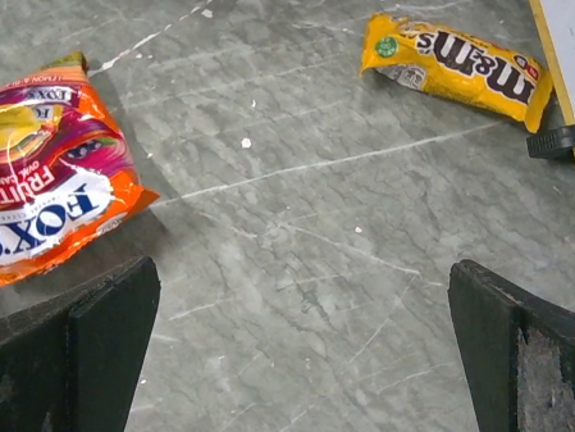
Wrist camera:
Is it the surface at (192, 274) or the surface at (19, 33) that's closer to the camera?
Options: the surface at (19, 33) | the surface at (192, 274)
the surface at (192, 274)
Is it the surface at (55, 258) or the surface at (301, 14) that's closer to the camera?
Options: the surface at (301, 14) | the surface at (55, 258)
the surface at (55, 258)
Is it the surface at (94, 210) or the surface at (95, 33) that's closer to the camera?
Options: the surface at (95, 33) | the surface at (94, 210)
the surface at (94, 210)
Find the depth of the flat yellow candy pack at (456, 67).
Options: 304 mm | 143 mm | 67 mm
304 mm
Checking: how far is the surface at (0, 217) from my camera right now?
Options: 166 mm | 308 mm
308 mm
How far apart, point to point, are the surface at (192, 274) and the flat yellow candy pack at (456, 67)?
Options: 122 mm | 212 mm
212 mm
